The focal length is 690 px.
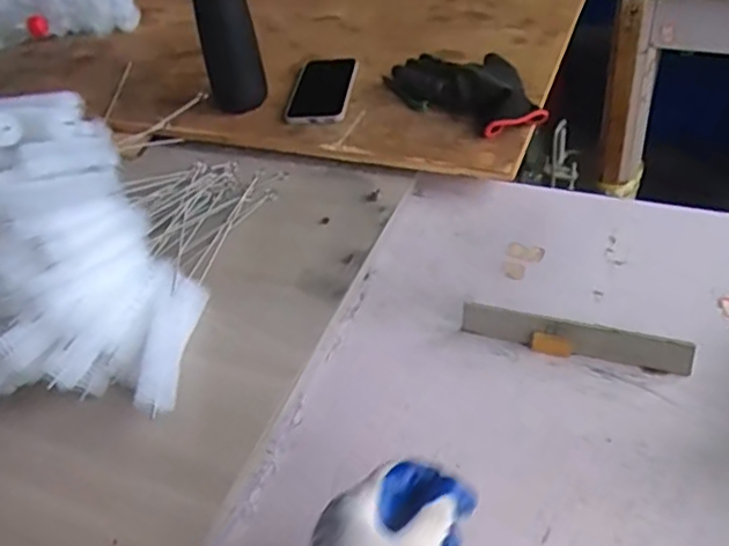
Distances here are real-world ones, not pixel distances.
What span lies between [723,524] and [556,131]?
0.976 metres

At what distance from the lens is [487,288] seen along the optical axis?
70.5 cm

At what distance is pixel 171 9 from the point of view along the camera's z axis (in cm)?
130.9

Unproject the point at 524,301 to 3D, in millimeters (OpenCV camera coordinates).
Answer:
(161, 29, 691)

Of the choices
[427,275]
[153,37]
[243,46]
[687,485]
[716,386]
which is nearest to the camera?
[687,485]

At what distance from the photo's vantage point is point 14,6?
4.056 feet

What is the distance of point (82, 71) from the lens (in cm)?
111.3

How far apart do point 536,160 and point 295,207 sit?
77.9 cm

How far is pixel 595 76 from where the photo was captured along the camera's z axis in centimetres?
140.5

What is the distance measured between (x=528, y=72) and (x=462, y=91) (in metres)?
0.136

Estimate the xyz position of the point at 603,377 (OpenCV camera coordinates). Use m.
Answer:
(0.210, 0.092, 0.604)

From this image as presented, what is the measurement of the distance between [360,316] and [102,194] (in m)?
0.278

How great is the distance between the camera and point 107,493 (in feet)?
1.780

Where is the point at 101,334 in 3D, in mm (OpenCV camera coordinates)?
(-231, 54, 603)

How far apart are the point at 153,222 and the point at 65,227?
0.463 ft

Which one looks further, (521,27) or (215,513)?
(521,27)

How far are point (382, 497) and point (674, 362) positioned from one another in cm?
32.5

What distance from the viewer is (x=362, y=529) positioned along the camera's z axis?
0.381m

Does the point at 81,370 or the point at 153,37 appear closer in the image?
the point at 81,370

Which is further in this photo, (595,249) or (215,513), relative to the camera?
(595,249)

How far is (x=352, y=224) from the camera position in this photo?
766 millimetres

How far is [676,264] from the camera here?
702mm

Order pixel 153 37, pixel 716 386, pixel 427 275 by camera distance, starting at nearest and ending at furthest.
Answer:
pixel 716 386 < pixel 427 275 < pixel 153 37
